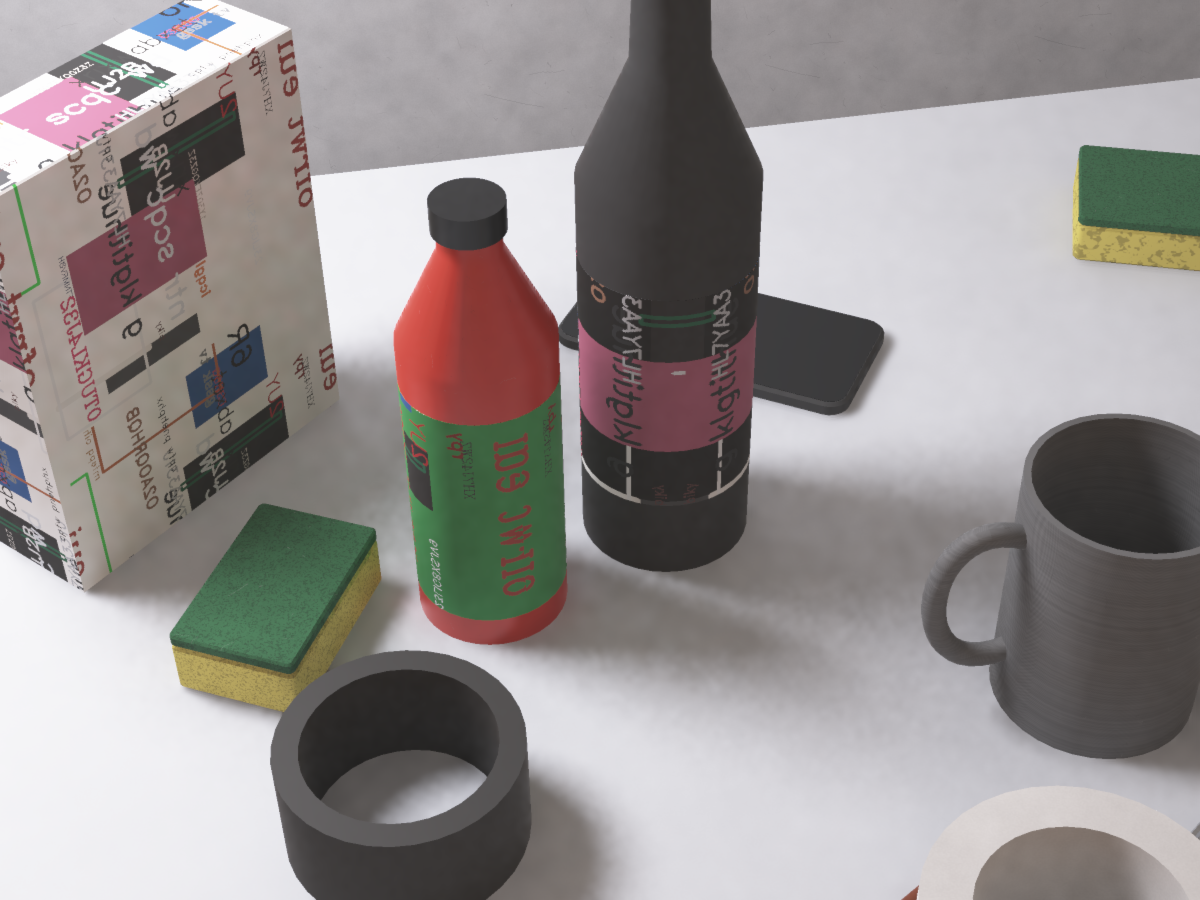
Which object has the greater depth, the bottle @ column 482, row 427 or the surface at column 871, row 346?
surface at column 871, row 346
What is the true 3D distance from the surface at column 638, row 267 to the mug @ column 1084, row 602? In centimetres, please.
21.4
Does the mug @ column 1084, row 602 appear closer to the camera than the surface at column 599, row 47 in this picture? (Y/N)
Y
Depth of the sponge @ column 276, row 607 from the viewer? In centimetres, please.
80.3
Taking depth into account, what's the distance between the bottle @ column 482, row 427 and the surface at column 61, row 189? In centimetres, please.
18.9
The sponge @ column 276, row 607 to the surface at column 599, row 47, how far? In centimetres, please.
72.9
